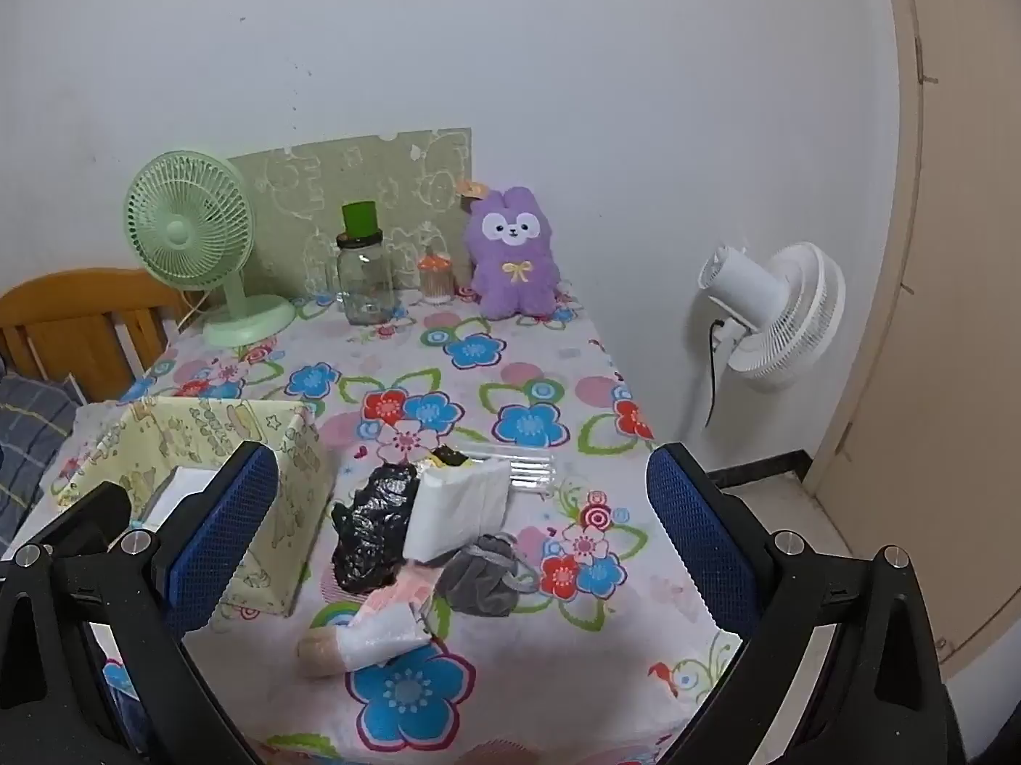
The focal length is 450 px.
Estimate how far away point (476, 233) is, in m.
0.704
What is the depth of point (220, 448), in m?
0.374
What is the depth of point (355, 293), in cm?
67.7
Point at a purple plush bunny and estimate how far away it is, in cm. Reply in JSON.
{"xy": [506, 236], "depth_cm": 68.2}
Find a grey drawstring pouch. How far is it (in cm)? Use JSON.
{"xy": [478, 579], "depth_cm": 27.1}
